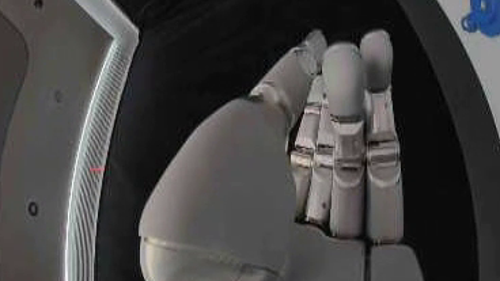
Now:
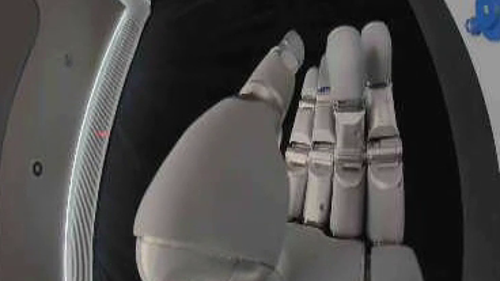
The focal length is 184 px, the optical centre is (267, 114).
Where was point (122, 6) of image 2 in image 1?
[111, 37]
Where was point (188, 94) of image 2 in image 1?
[180, 122]
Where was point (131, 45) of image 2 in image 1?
[121, 75]
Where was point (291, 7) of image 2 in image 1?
[279, 23]
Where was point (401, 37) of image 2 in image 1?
[397, 40]
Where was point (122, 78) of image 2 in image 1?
[114, 109]
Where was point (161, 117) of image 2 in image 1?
[154, 148]
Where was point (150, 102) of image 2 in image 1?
[143, 133]
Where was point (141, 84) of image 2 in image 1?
[134, 115]
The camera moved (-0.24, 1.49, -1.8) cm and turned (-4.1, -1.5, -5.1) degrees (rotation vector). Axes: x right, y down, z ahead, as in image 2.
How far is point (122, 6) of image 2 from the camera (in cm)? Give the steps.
In image 1: (111, 37)
Lens distortion: too large to triangulate
Estimated depth ≈ 117.0 cm
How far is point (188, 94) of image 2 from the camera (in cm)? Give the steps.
In image 1: (180, 122)
Lens distortion: too large to triangulate
Estimated depth ≈ 85.9 cm
